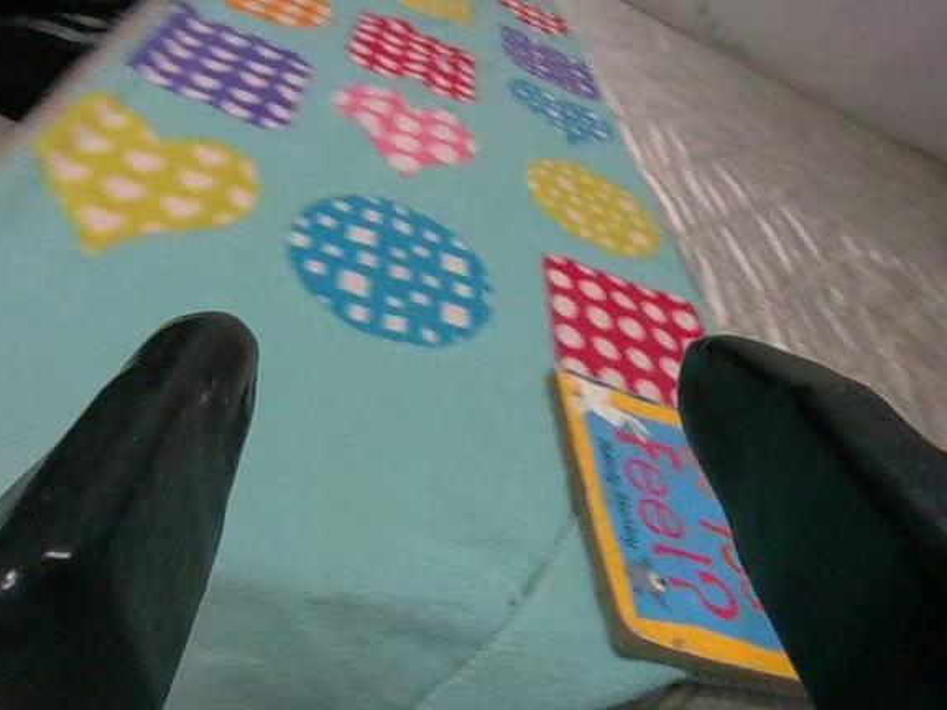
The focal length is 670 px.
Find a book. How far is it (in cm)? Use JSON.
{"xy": [683, 607], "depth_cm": 29.7}
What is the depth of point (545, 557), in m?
0.299
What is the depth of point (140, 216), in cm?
36.0
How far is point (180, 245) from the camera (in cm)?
35.6
